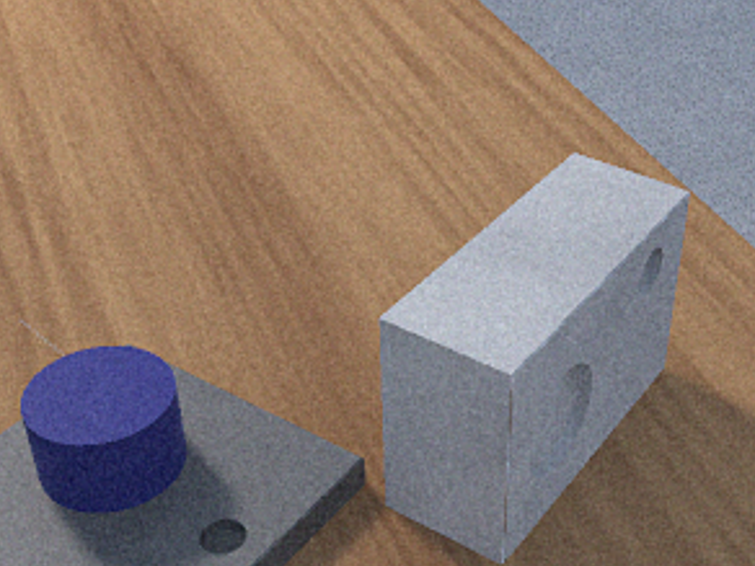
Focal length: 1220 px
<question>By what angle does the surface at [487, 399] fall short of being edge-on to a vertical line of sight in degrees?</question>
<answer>~0 degrees.</answer>
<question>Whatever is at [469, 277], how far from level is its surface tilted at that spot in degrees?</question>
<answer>~0 degrees.</answer>
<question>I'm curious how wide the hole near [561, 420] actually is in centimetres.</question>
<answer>~2.7 cm.</answer>
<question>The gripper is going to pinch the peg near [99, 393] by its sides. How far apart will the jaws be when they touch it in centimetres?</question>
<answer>~3.2 cm.</answer>
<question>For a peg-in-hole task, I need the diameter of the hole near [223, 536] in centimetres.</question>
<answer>~1.0 cm.</answer>
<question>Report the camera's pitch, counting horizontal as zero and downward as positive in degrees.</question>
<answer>~36 degrees.</answer>
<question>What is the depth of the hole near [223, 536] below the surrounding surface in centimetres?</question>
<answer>~0.3 cm.</answer>
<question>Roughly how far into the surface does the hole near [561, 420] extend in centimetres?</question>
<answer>~0.3 cm.</answer>
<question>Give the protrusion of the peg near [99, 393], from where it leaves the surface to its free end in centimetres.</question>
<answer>~2.0 cm.</answer>
